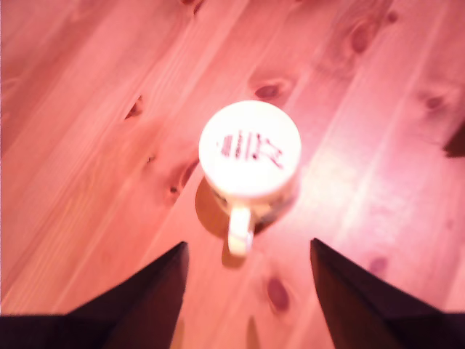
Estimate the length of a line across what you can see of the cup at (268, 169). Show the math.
True span ≈ 6.4 cm
Opposite edges: (211, 188), (299, 159)
Apparent span = sqrt((299 - 211)^2 + (188 - 159)^2) = 93 px
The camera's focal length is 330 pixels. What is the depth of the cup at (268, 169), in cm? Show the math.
Distance from the camera = focal length * true span / apparent span = 330 * 6.4 / 93 = 22.7 cm
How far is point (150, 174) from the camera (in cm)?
31.8
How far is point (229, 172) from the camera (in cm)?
22.5
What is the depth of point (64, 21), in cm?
38.8
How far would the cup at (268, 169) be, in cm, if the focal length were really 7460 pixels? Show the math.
Distance from the camera = focal length * true span / apparent span = 7460 * 6.4 / 93 = 513.4 cm
